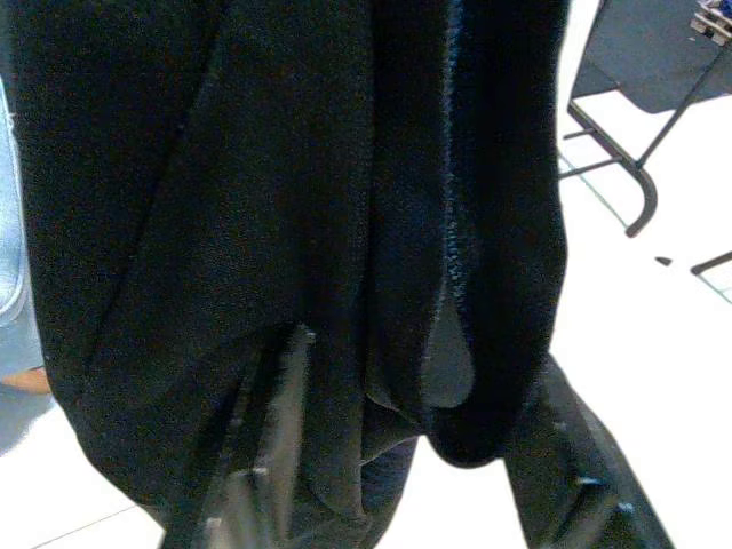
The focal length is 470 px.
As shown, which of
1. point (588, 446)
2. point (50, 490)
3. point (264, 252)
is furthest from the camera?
point (50, 490)

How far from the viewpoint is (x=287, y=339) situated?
92mm

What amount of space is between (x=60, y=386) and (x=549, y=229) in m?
0.110

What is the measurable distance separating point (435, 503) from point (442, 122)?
0.763 metres

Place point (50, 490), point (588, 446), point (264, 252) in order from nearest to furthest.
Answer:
1. point (588, 446)
2. point (264, 252)
3. point (50, 490)

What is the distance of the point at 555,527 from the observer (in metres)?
0.073

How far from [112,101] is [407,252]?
0.054m

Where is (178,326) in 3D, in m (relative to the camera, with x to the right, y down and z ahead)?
(-0.040, 0.011, 0.096)

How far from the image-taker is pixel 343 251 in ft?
0.284

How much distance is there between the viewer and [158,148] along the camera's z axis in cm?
7.9

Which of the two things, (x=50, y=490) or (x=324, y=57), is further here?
(x=50, y=490)

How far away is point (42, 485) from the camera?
674 mm

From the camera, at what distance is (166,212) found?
0.277ft

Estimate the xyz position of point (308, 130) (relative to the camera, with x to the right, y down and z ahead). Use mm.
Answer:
(-10, -23, 77)

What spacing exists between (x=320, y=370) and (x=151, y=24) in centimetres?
7.2

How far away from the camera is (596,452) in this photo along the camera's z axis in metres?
0.068

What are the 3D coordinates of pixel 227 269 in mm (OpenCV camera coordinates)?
(-28, 0, 91)

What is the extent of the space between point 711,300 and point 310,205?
1231 millimetres

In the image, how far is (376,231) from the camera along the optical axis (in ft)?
0.273

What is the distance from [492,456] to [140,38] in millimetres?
92

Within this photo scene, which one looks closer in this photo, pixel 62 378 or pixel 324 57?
pixel 324 57

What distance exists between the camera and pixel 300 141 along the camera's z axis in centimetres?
7.9

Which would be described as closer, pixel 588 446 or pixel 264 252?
pixel 588 446
